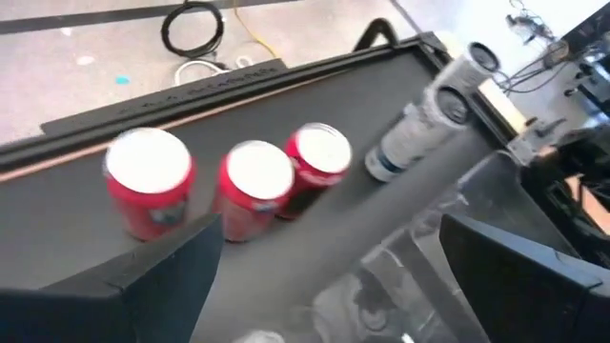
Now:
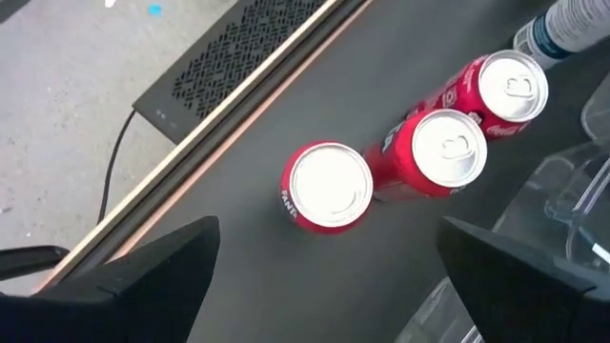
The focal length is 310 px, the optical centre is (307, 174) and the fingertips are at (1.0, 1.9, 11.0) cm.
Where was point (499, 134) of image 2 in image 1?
[310, 180]
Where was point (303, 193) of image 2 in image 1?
[114, 167]
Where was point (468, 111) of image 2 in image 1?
[290, 155]
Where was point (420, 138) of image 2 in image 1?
[234, 158]
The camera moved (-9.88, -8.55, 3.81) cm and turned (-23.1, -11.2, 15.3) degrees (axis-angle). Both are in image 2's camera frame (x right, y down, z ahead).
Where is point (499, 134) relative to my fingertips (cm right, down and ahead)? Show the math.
Match in image 1: (310, 180)
Lens distortion: small
Corrected for the turn = (310, 180) rotated by (23.1, 11.2, -15.3) degrees = (358, 39)
Parallax in x = 358 - 499 = -141 px
Pixels from centre = 358 - 307 = 51 px
Depth = (focal length × move right - pixels from centre × move ahead) / parallax = (310 × (-9.88) - 51 × 3.81) / (-141) = (-3062.8 - 194.31) / (-141) = -3257.11 / (-141) = 23.1 cm
Right of the camera ≈ 14.5 cm
Down from the camera ≈ -3.0 cm
From the fingertips = (right, down, depth) - fingertips = (14.5, -3.0, 23.1) - (1.0, 1.9, 11.0) = (13.5, -4.9, 12.1) cm
Would the fingertips close on that exact spot? no
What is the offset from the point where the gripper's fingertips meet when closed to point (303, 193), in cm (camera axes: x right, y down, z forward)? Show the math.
Match in image 1: (114, 167)
Lens distortion: small
Corrected for the turn = (114, 167) rotated by (23.1, 11.2, -15.3) degrees = (170, 86)
Parallax in x = 170 - 303 = -133 px
Pixels from centre = 170 - 307 = -137 px
Depth = (focal length × move right - pixels from centre × move ahead) / parallax = (310 × (-9.88) - (-137) × 3.81) / (-133) = (-3062.8 - (-521.97)) / (-133) = -2540.83 / (-133) = 19.1 cm
Right of the camera = (x - centre x) × depth / focal length = (303 - 307) × 19.1 / 310 = -0.2 cm
Down from the camera = (y - centre y) × depth / focal length = (193 - 174) × 19.1 / 310 = 1.2 cm
From the fingertips = (right, down, depth) - fingertips = (-0.2, 1.2, 19.1) - (1.0, 1.9, 11.0) = (-1.2, -0.7, 8.1) cm
Would the fingertips close on that exact spot? no
